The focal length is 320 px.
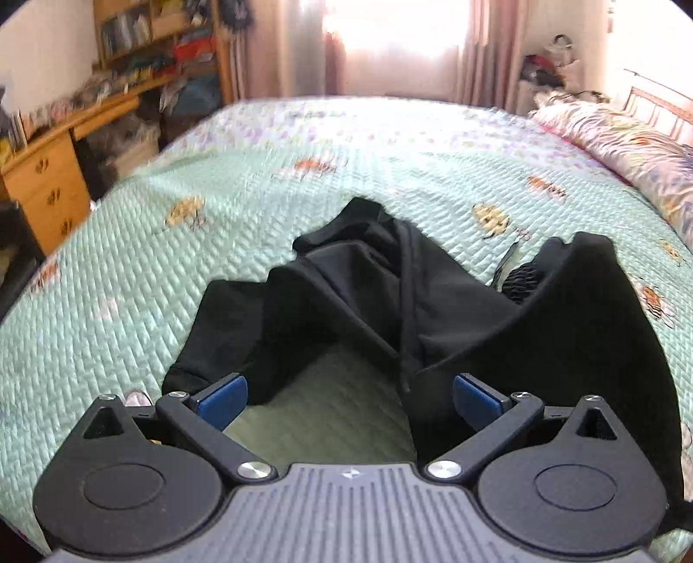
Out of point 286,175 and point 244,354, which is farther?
point 286,175

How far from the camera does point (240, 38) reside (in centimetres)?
156.2

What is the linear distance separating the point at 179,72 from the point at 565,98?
2.529 metres

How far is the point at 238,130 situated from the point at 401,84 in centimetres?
158.1

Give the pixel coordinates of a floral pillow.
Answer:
(627, 147)

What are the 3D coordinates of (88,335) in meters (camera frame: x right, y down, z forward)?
(-0.375, 0.051, 0.348)

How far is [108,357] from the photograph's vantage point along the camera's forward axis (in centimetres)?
32.6

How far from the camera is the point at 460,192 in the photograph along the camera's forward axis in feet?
2.061

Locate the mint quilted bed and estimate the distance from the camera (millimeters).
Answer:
(259, 182), 651 millimeters

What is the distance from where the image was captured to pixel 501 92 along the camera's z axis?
6.065 feet

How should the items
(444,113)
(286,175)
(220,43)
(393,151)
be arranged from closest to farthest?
(286,175) < (393,151) < (444,113) < (220,43)

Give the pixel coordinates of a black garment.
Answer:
(368, 295)

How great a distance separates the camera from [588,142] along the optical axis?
3.215 ft

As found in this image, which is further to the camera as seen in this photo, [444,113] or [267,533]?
[444,113]

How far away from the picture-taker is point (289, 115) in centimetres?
111.4

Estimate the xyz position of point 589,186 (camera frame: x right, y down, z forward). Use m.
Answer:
(0.714, -0.338, 0.738)

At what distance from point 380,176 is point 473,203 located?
211 millimetres

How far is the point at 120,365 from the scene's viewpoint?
0.320 m

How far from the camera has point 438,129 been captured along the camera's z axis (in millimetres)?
992

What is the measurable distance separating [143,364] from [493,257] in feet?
1.677

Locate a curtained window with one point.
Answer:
(390, 39)
